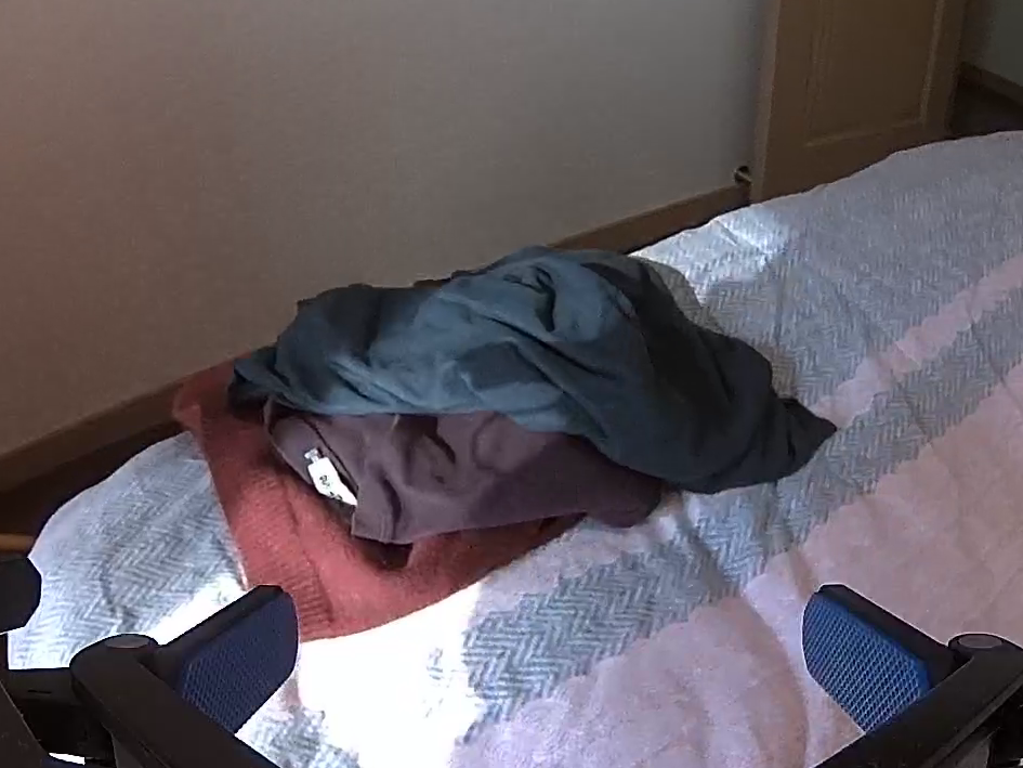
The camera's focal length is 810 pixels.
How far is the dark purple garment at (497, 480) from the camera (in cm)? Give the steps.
Actual size ≈ 25.9 cm
Edge pixels: (297, 475), (661, 485)
Apparent size = √((661 - 297)² + (485 - 475)²) = 364 px
Depth = focal length · actual size / apparent size = 810 · 25.9 / 364 = 57.6 cm
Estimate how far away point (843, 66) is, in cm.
180.8
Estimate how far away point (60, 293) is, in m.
1.277
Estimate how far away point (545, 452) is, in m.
0.550
